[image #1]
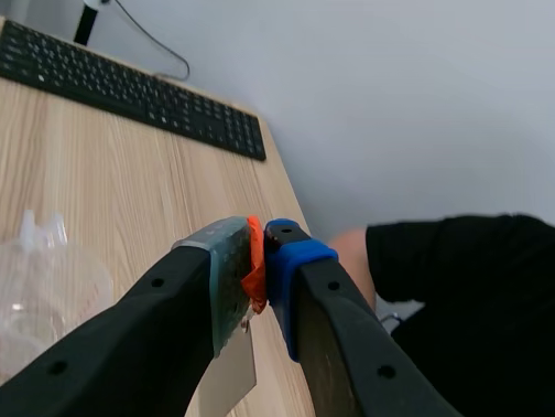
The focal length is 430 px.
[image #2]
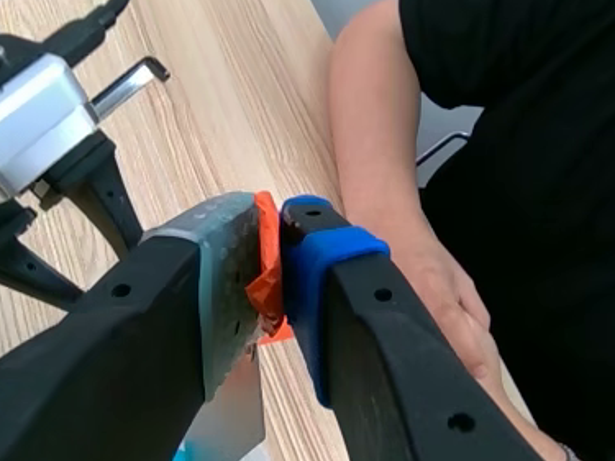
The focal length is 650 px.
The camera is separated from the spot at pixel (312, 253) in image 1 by 102 mm.
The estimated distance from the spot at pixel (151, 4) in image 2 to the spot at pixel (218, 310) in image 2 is 550 mm.
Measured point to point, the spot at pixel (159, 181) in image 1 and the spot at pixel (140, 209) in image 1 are 64 mm apart.
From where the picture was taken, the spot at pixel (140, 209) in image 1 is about 550 mm away.
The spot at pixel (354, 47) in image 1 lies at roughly 769 mm from the camera.
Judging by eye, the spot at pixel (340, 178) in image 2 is 577 mm from the camera.
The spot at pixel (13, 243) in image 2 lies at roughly 253 mm from the camera.
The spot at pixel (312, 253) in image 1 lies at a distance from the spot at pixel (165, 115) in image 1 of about 633 mm.
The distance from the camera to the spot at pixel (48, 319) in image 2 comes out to 398 mm.
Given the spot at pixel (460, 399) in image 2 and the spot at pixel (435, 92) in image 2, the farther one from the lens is the spot at pixel (435, 92) in image 2.
